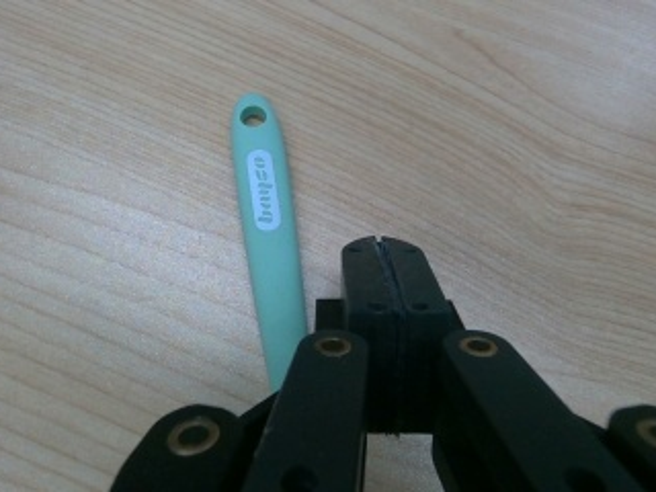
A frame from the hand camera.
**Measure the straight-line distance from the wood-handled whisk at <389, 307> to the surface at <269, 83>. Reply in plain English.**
I don't see a wood-handled whisk.

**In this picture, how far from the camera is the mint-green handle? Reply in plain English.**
The camera's distance to the mint-green handle comes out to 118 mm.

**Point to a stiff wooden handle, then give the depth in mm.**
I'd need a view that shows the stiff wooden handle, and this one doesn't.

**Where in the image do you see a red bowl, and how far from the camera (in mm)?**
I can't see the red bowl here.

